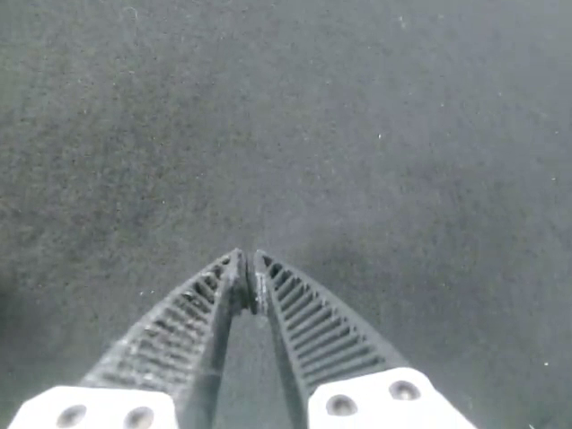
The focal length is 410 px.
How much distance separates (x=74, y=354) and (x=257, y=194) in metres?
0.102

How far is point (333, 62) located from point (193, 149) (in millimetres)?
98

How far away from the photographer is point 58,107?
201mm

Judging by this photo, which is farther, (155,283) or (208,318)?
(155,283)

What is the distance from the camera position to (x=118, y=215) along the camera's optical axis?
185 millimetres

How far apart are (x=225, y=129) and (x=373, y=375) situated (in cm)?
15.5

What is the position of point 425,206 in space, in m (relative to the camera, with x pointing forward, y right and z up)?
(0.208, 0.070, 0.004)

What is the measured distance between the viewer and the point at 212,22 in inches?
9.18

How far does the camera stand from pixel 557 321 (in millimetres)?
195

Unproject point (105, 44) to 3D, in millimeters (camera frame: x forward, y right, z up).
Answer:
(218, -97, 92)

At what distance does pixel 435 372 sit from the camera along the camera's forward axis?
0.585 ft

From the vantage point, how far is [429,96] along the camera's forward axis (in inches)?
9.25

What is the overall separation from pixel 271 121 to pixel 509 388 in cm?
16.6

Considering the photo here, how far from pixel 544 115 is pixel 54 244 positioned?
270 mm

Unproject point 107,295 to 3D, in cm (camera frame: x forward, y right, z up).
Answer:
(17.1, -7.5, -3.4)

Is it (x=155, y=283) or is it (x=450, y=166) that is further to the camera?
(x=450, y=166)

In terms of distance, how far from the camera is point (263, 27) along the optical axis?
23.7cm

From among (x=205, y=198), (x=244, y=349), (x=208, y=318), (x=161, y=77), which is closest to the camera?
(x=208, y=318)

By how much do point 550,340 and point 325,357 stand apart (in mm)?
153

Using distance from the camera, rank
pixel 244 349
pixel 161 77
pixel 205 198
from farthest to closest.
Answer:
pixel 161 77, pixel 205 198, pixel 244 349

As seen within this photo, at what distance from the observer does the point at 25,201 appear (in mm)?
181

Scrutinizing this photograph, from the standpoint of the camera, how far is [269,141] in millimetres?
209

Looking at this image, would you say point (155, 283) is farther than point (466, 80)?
No
